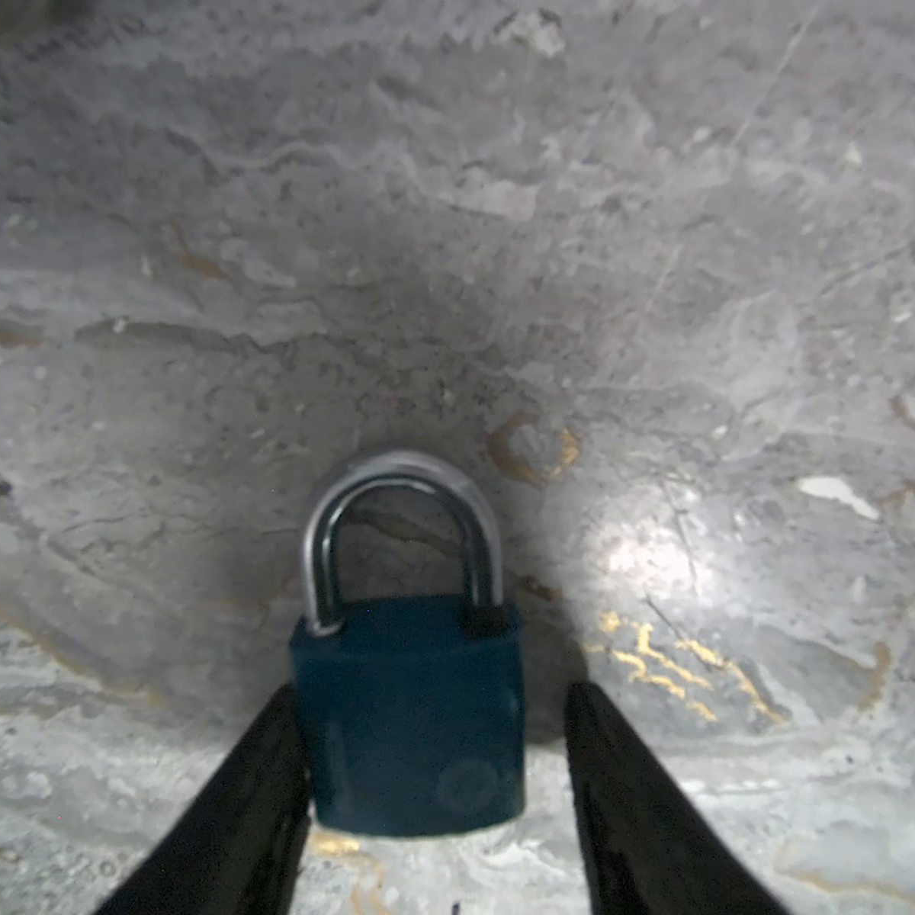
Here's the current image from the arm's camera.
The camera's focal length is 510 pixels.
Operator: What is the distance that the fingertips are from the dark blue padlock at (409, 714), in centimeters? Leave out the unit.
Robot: 1.8
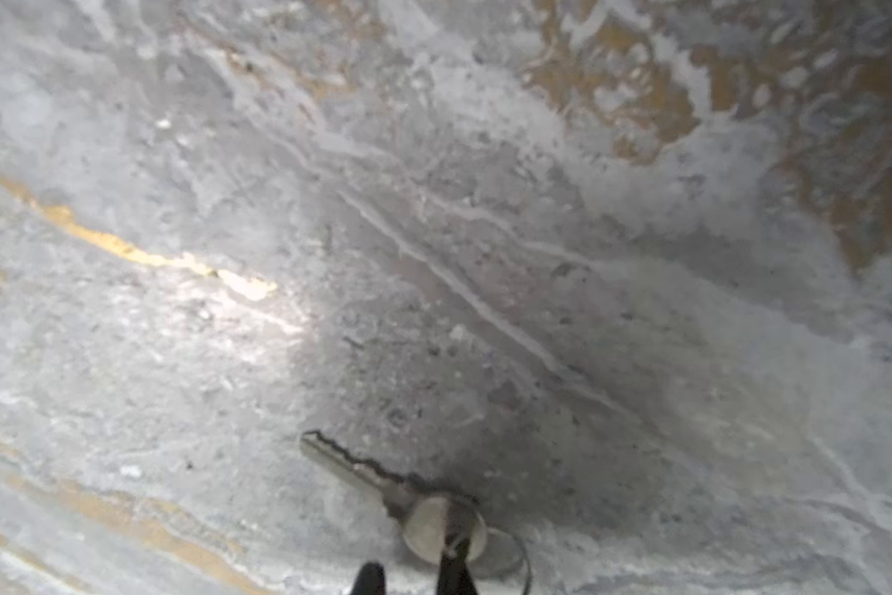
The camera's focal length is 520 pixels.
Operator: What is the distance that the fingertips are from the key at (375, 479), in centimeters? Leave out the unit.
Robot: 1.9
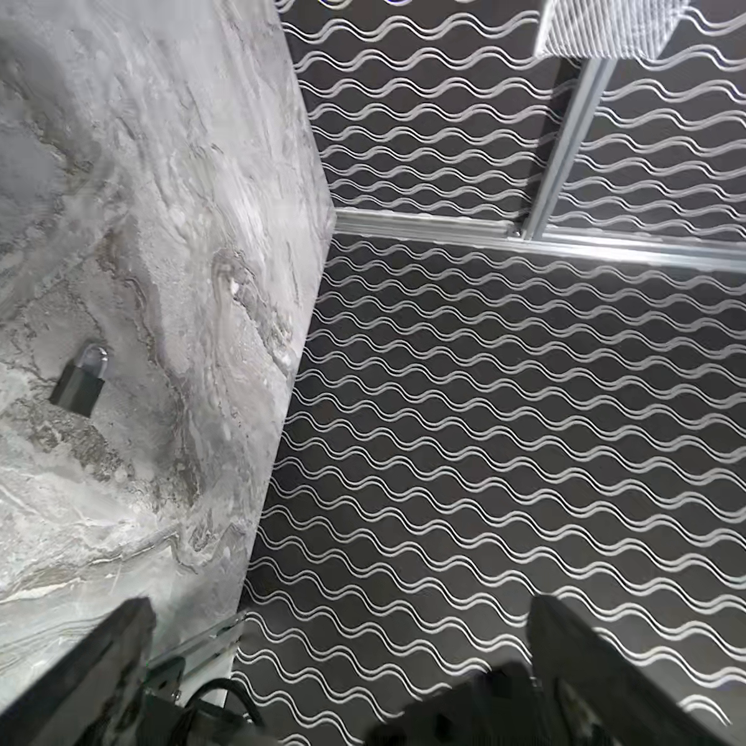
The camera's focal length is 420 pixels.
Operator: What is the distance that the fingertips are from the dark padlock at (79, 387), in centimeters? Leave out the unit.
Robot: 28.4
